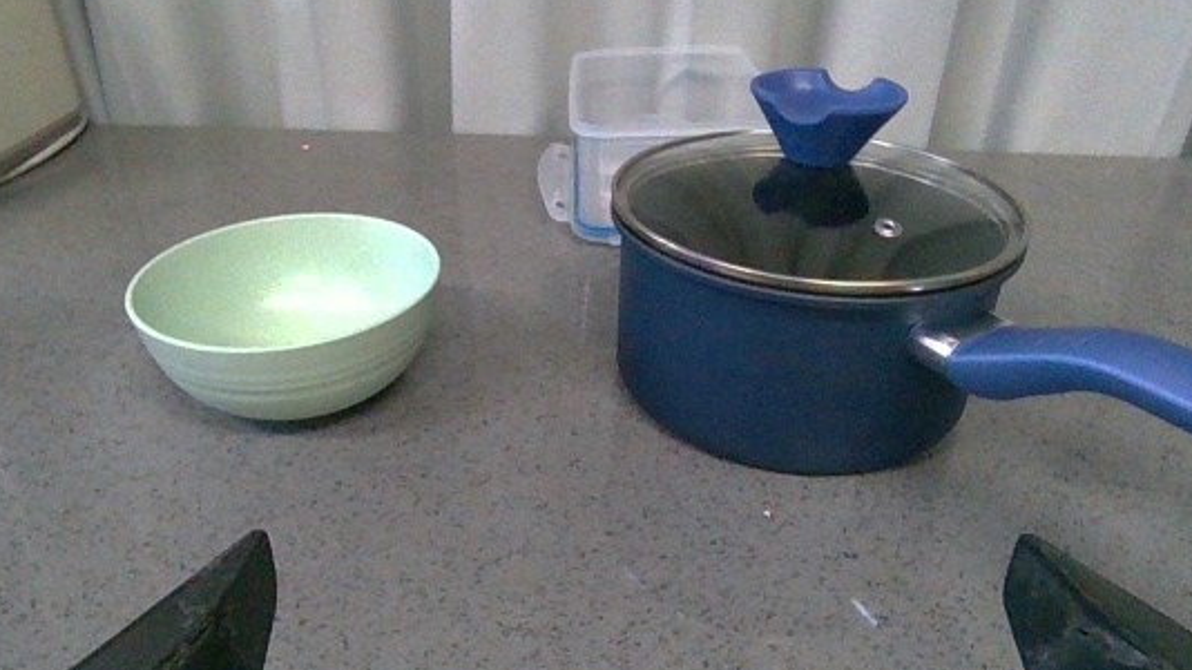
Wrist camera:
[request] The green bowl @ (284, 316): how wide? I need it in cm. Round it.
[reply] 12 cm
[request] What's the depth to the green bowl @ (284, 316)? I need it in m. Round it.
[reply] 0.45 m
